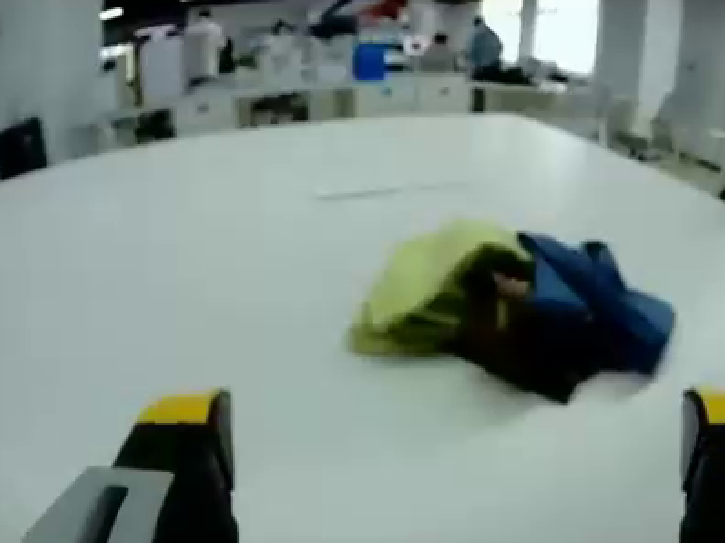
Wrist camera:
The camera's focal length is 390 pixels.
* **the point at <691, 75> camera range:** 290.1 cm
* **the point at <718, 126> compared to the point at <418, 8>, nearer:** the point at <718, 126>
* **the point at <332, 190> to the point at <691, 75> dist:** 499.9 cm
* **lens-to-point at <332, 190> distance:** 57.3 cm
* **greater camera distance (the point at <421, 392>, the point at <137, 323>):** the point at <137, 323>
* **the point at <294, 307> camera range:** 34.0 cm
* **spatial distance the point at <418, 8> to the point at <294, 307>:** 643.2 cm
